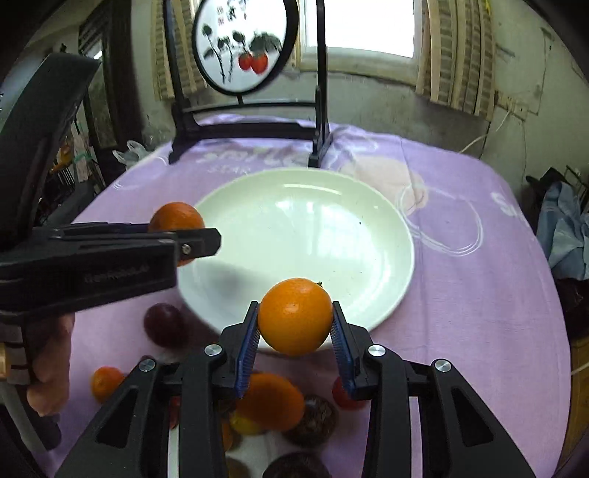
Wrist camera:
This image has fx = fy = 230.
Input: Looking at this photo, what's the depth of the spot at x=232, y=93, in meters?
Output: Estimated at 0.372 m.
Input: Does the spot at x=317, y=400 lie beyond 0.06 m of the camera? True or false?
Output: true
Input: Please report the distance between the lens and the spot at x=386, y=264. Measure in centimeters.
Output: 22.0 cm from the camera.
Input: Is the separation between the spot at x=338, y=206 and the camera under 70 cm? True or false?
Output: true
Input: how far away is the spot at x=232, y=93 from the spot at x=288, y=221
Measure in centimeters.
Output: Just about 32.5 cm.
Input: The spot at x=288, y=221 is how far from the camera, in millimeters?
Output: It's roughly 279 mm from the lens.
